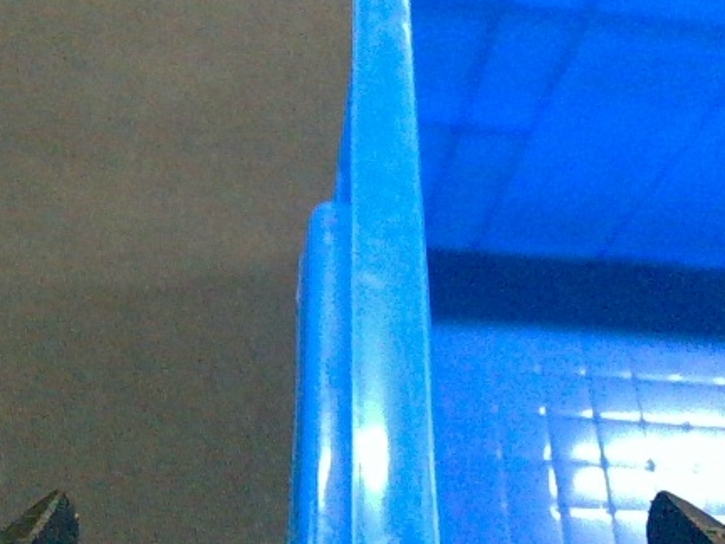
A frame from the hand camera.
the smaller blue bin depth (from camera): 0.329 m
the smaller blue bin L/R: Right
